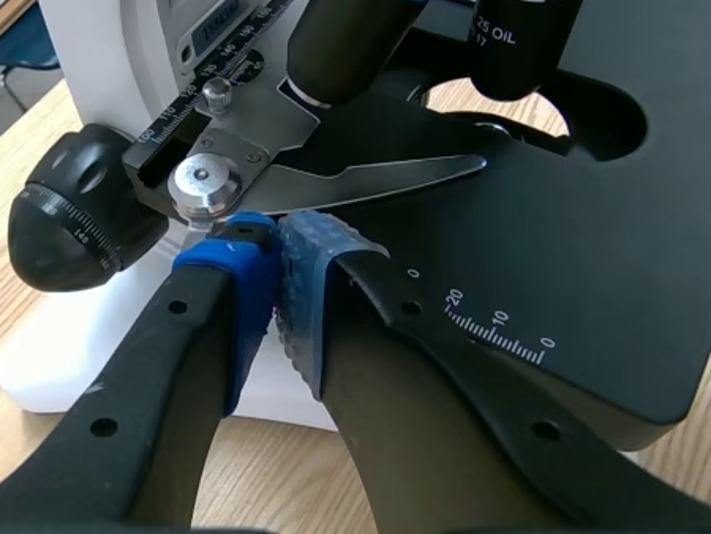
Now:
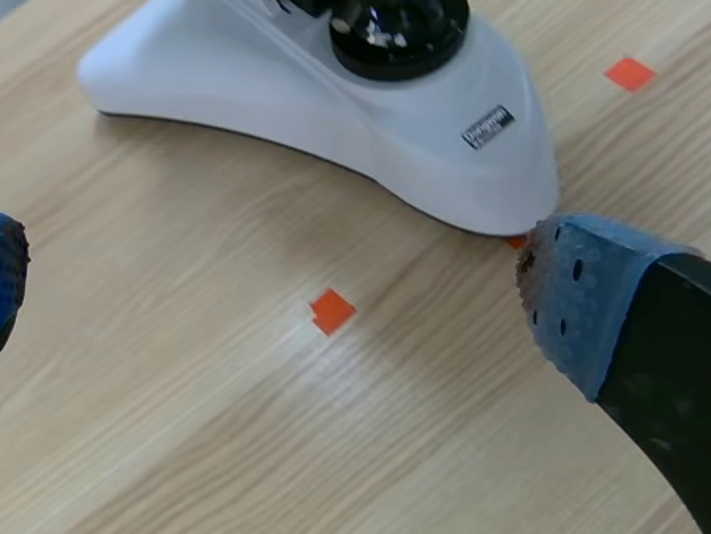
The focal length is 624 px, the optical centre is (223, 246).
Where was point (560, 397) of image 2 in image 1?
out of view
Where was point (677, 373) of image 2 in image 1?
on the gripper
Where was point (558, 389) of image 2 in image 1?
out of view
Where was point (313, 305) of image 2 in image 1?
out of view
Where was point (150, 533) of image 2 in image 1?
out of view
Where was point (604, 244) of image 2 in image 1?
on the gripper
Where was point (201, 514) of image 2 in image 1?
out of view
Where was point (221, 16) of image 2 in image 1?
hidden
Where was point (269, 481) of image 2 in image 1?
out of view
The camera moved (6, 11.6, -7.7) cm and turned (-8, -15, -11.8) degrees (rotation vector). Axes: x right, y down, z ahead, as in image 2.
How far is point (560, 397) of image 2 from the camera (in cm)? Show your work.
Match in image 1: out of view, so can't triangulate
Estimated depth ≈ 27.1 cm
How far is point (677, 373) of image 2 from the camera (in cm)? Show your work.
Match in image 1: it moves with the camera, so can't triangulate
Estimated depth ≈ 8.0 cm
